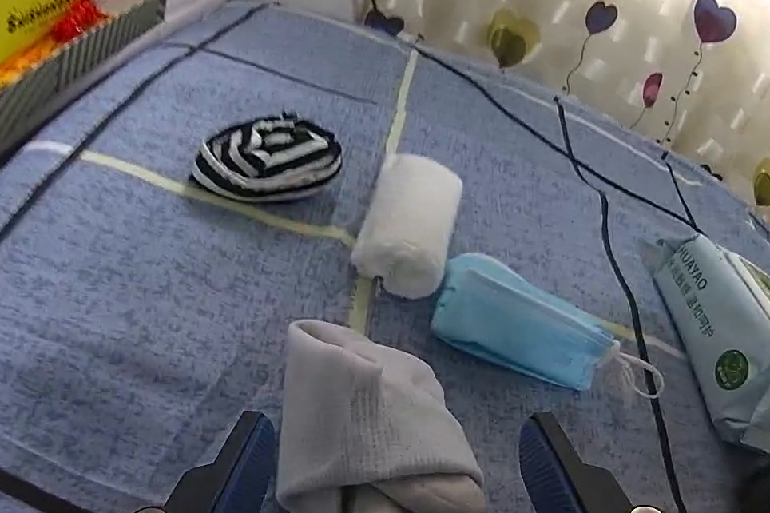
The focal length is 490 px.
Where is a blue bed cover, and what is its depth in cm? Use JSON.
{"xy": [77, 319], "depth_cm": 15.3}
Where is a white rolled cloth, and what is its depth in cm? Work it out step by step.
Pixel: (409, 223)
Edges: (367, 211), (450, 241)
Apparent span = sqrt((450 - 367)^2 + (241 - 211)^2) = 88 px
Real span ≈ 4.3 cm
Distance = focal length * real span / apparent span = 490 * 4.3 / 88 = 23.9 cm
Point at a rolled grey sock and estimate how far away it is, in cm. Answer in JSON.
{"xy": [389, 448], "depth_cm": 12.6}
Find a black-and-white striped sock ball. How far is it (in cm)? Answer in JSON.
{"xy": [269, 155], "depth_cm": 22.7}
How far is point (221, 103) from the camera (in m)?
0.275
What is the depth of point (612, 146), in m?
0.488
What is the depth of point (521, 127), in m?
0.429
